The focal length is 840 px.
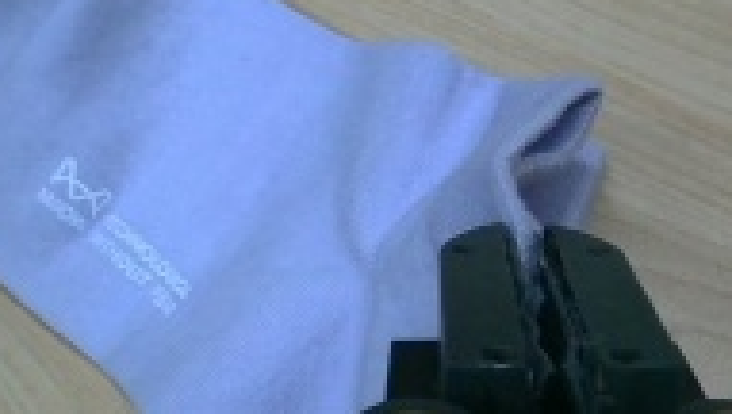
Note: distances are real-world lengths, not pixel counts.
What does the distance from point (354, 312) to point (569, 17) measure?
0.273 ft

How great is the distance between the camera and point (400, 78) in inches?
6.48

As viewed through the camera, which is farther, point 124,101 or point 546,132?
point 124,101

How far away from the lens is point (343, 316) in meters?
0.142

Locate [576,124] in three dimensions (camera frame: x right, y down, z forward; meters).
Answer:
(0.035, -0.014, 0.136)

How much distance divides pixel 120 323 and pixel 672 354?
0.118 meters

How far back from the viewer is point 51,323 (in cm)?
16.9

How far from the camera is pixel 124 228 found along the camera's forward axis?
0.174m

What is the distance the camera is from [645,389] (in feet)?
0.237

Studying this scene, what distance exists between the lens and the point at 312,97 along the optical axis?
0.580ft

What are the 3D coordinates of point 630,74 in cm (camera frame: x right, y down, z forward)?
(5.4, -2.7, 16.7)

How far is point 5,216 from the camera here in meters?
0.182

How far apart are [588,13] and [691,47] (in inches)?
0.92

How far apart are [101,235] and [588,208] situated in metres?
0.097

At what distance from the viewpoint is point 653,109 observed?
16.2 centimetres

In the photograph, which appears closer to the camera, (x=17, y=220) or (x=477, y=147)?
(x=477, y=147)

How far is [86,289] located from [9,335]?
0.057 feet

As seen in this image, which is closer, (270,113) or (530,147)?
(530,147)

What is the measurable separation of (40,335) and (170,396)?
36mm

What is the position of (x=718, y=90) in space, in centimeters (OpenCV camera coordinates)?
(7.1, -2.3, 16.1)

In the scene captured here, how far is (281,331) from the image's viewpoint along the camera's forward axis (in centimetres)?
14.3
